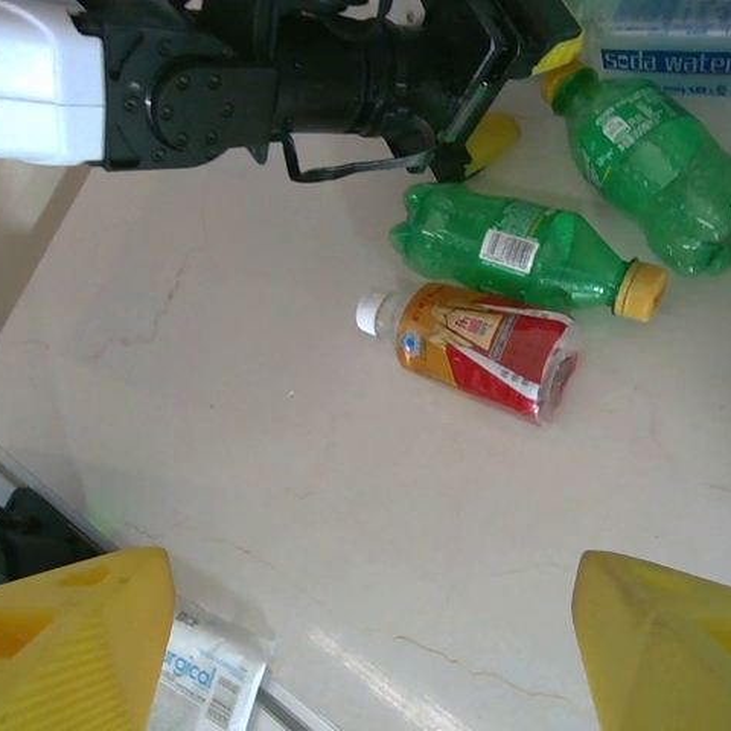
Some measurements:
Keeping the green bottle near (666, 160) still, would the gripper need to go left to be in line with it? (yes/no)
No.
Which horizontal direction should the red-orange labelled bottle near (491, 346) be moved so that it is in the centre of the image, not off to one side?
Left.
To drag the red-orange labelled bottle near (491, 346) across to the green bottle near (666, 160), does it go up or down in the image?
Up.
